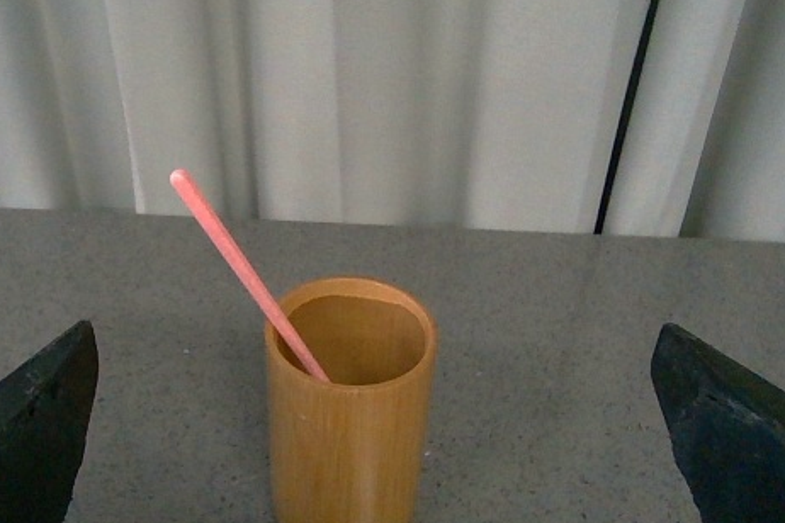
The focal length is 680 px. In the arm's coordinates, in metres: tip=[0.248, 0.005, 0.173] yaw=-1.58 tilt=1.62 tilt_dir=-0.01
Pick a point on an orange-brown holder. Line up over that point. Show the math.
Orange-brown holder: at (350, 430)
Where the gripper would land: below the picture
Offset right in the picture ≈ 0.005 m
Offset up in the picture ≈ 0.139 m
Picture right, in the arm's axes = (cos(yaw), sin(yaw)) = (cos(-1.58), sin(-1.58)) = (-0.009, -1.000)
Picture up, in the arm's axes = (-sin(yaw), cos(yaw)) = (1.000, -0.009)
Move = offset right × picture right + offset up × picture up = 0.005 × (-0.009, -1.000) + 0.139 × (1.000, -0.009) = (0.139, -0.006) m
Goal = tip + move = (0.248, 0.005) + (0.139, -0.006) = (0.387, -0.001) m
Length of the move = √(0.139² + (-0.006)²) = 0.139 m
Already lined up (within 0.02 m)? 0.139 ≥ 0.02, so no
